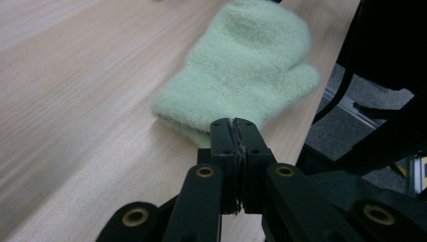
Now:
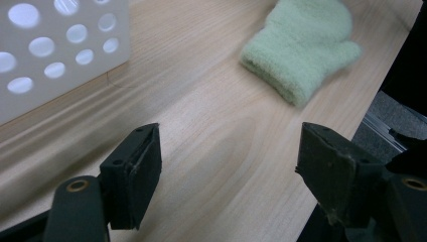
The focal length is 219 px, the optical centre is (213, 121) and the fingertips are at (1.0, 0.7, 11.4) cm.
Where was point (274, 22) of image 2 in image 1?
[193, 62]
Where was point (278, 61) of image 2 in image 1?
[195, 106]
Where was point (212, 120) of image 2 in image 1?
[113, 199]
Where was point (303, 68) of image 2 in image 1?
[231, 116]
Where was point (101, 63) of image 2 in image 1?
out of view
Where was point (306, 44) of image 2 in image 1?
[235, 84]
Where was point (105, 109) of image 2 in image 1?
out of view
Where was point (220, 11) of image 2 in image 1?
[126, 41]
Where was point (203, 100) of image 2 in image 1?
[101, 173]
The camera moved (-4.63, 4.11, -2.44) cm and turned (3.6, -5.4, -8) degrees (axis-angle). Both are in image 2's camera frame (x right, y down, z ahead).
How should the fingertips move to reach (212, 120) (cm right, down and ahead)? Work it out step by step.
Match in image 1: (113, 199)
Lens distortion: small
Corrected for the turn = (113, 199) rotated by (-3.6, 5.4, 8) degrees = (125, 198)
Disparity in x = 125 - 212 = -87 px
Pixels from centre = 125 - 213 = -88 px
Depth = (focal length * move right - pixels from centre * move ahead) / disparity = (219 * (-4.63) - (-88) * (-2.44)) / (-87) = (-1013.97 - 214.72) / (-87) = -1228.69 / (-87) = 14.1 cm
Right of the camera = (x - centre x) * depth / focal length = (212 - 213) * 14.1 / 219 = -0.1 cm
Down from the camera = (y - centre y) * depth / focal length = (120 - 121) * 14.1 / 219 = -0.1 cm
Offset = (right, down, depth) - fingertips = (-0.1, -0.1, 14.1) - (1.0, 0.7, 11.4) = (-1.1, -0.8, 2.7) cm
If I closed now, would that point be between the fingertips? no
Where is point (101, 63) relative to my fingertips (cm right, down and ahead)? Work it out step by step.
Match in image 1: out of view, so can't triangulate
Depth by eye: about 12.3 cm
Right of the camera = (x - centre x) * depth / focal length = (101 - 213) * 12.3 / 219 = -6.3 cm
Down from the camera = (y - centre y) * depth / focal length = (63 - 121) * 12.3 / 219 = -3.3 cm
Offset = (right, down, depth) - fingertips = (-6.3, -3.3, 12.3) - (1.0, 0.7, 11.4) = (-7.3, -4.0, 0.9) cm
If I closed now, would that point be between the fingertips? no
